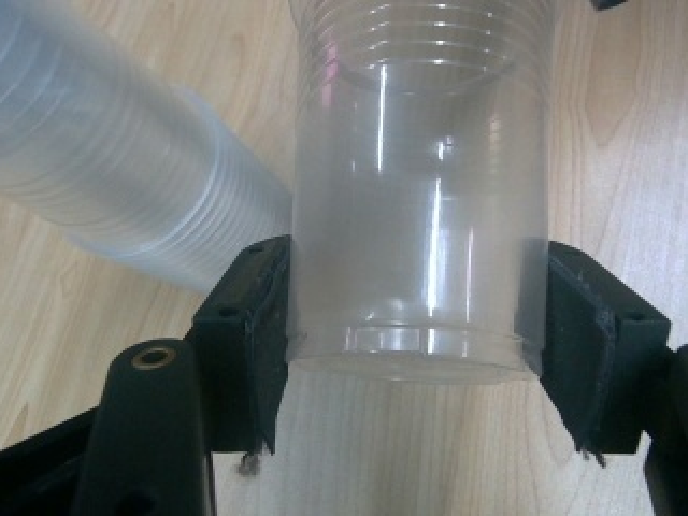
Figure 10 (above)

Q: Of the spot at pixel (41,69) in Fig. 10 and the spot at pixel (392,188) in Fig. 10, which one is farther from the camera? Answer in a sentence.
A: Of the spot at pixel (392,188) in Fig. 10 and the spot at pixel (41,69) in Fig. 10, the more remote from the camera is the spot at pixel (41,69) in Fig. 10.
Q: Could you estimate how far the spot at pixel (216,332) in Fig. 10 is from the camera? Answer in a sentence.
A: The estimated depth of the spot at pixel (216,332) in Fig. 10 from the camera is 7.3 centimetres.
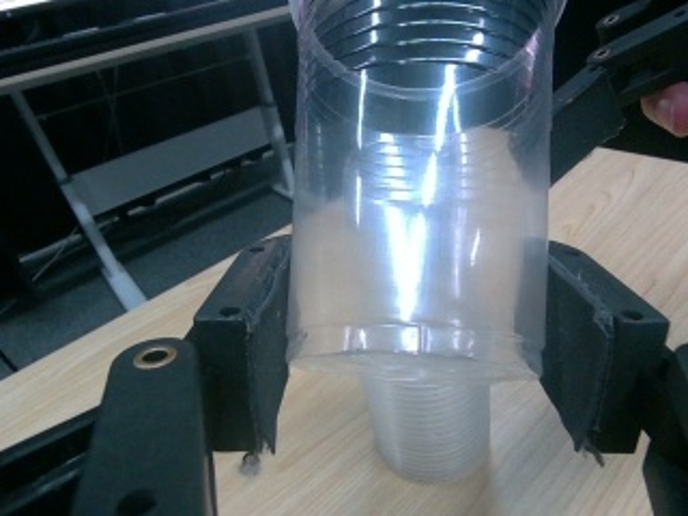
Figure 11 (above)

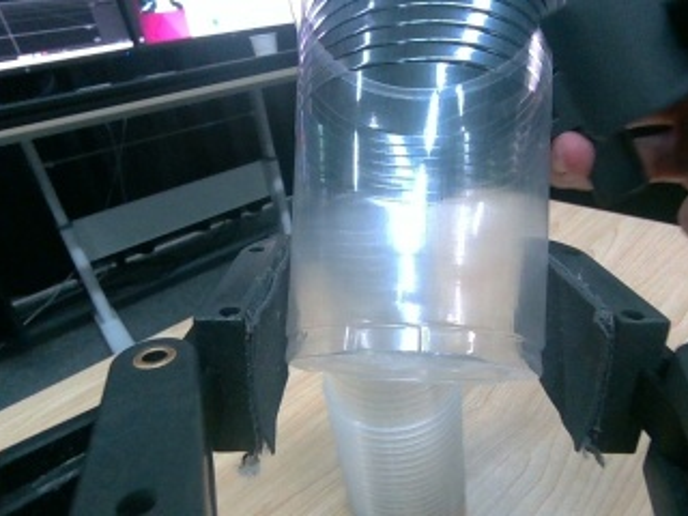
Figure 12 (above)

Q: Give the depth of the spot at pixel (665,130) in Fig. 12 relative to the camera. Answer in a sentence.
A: The depth of the spot at pixel (665,130) in Fig. 12 is 16.5 centimetres.
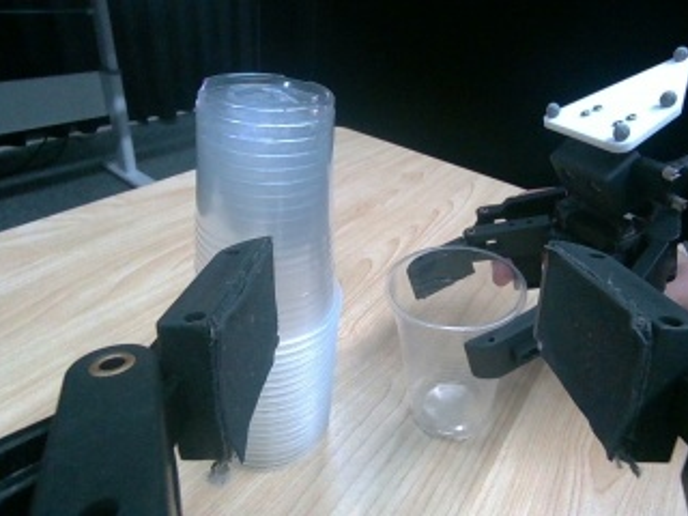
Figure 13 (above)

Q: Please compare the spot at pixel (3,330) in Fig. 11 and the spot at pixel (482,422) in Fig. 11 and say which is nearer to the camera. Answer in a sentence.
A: Of the spot at pixel (3,330) in Fig. 11 and the spot at pixel (482,422) in Fig. 11, the lower depth value goes to the spot at pixel (482,422) in Fig. 11.
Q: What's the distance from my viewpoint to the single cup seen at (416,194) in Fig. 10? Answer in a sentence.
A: The single cup seen at (416,194) in Fig. 10 has a depth from the camera of 7.8 centimetres.
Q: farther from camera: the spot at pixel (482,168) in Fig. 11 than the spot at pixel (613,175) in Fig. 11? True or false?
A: false
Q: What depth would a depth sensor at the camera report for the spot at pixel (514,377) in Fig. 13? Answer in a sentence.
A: Measured from the camera, the spot at pixel (514,377) in Fig. 13 is 31.2 centimetres away.
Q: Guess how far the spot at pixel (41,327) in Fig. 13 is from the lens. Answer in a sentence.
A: Measured from the camera, the spot at pixel (41,327) in Fig. 13 is 31.8 centimetres away.
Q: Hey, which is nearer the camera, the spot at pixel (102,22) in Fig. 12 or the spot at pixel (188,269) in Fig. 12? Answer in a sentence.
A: Depth-wise, of the spot at pixel (102,22) in Fig. 12 and the spot at pixel (188,269) in Fig. 12, the nearer is the spot at pixel (102,22) in Fig. 12.
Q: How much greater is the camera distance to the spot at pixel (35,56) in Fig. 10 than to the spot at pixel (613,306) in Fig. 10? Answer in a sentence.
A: Along the optical axis, the spot at pixel (35,56) in Fig. 10 is offset behind the spot at pixel (613,306) in Fig. 10 by 4.2 centimetres.
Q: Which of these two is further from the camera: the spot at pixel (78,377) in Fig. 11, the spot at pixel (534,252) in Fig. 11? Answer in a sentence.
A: From the camera's viewpoint, the farther of the spot at pixel (78,377) in Fig. 11 and the spot at pixel (534,252) in Fig. 11 is the spot at pixel (78,377) in Fig. 11.
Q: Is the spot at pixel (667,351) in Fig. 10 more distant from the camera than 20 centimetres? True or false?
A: false
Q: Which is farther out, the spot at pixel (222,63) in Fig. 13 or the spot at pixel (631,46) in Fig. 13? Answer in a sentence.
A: In terms of distance to the camera, between the spot at pixel (222,63) in Fig. 13 and the spot at pixel (631,46) in Fig. 13 the larger belongs to the spot at pixel (222,63) in Fig. 13.
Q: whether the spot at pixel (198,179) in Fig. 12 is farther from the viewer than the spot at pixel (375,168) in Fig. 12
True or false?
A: true
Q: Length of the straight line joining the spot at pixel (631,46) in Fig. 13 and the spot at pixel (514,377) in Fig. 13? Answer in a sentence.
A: The straight-line distance between the spot at pixel (631,46) in Fig. 13 and the spot at pixel (514,377) in Fig. 13 is 72.9 centimetres.
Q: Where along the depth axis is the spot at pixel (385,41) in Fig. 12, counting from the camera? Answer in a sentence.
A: The distance from the camera to the spot at pixel (385,41) in Fig. 12 comes out to 8.0 centimetres.
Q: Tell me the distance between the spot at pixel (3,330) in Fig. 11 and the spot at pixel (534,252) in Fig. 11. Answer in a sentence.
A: The direct distance between the spot at pixel (3,330) in Fig. 11 and the spot at pixel (534,252) in Fig. 11 works out to 187.4 centimetres.
